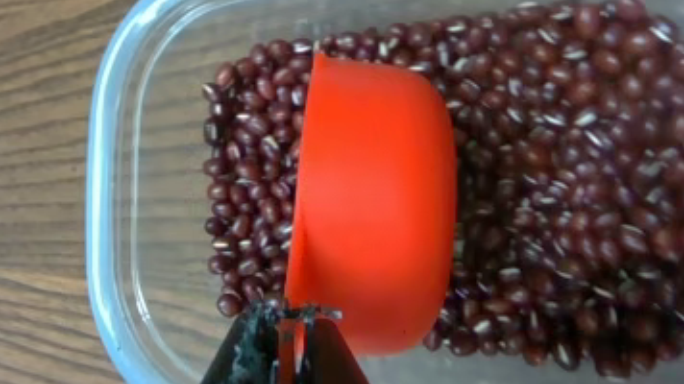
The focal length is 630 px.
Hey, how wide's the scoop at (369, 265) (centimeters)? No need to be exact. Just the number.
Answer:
3
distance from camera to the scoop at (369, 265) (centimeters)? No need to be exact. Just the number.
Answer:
12
